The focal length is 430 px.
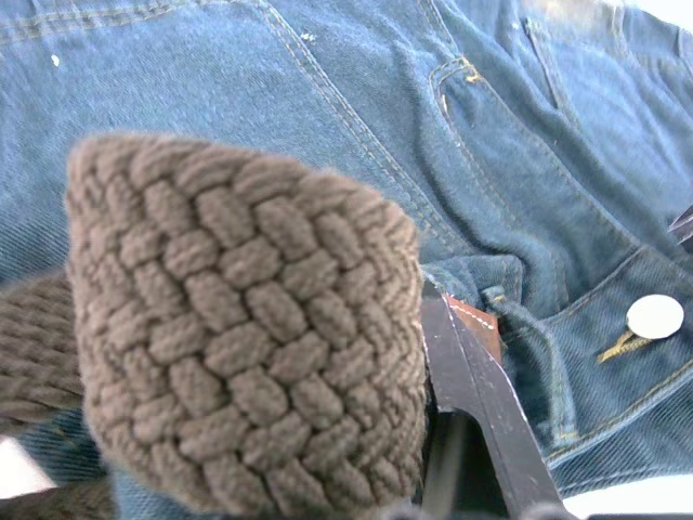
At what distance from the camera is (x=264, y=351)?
64mm

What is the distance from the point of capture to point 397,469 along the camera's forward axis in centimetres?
6.3

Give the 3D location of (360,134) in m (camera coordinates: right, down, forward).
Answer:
(0.006, -0.055, 0.193)

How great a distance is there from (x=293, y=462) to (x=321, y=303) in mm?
23

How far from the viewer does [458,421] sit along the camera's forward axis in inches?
2.59

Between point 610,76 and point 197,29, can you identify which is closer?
point 197,29

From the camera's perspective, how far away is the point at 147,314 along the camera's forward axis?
0.207 ft

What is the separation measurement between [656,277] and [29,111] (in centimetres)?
26.8

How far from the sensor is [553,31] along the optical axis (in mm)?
293

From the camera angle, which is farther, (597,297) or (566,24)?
(566,24)

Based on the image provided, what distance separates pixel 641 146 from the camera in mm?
275

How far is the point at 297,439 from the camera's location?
2.42 inches

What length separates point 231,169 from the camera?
0.06 metres

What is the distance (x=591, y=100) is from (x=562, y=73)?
0.03m

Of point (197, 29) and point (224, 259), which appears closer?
point (224, 259)

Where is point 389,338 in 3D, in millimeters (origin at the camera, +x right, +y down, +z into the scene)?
(6, 12, 63)

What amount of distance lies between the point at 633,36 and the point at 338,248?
0.40 metres

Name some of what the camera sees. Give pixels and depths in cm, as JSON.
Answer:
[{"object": "braided belt", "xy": [239, 326], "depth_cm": 6.3}]
